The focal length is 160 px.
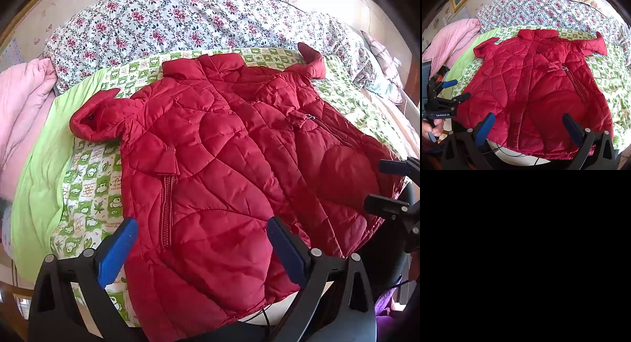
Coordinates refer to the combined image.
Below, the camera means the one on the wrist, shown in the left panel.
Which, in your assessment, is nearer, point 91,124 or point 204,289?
point 204,289

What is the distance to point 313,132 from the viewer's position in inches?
9.79

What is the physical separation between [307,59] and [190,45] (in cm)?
47.7

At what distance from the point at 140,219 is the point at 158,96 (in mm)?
290

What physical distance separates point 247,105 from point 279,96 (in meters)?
0.083

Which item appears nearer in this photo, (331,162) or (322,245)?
(322,245)

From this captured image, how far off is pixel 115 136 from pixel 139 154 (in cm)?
7.8

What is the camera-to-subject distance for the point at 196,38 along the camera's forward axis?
453 mm

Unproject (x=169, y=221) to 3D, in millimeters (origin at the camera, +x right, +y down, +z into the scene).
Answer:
(-40, 59, 185)

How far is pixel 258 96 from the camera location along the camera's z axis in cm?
31.3

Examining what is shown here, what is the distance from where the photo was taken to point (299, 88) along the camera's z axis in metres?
0.305

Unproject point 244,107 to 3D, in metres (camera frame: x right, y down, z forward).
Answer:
(0.084, -0.131, 0.300)

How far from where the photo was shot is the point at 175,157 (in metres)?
0.246

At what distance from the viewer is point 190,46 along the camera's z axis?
485 mm

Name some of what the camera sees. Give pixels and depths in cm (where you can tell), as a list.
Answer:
- red quilted jacket (215, 157): 22.5 cm
- floral quilt (163, 28)

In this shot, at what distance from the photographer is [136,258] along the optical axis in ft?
0.532

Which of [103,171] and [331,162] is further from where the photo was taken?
[103,171]

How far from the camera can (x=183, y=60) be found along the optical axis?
0.419m
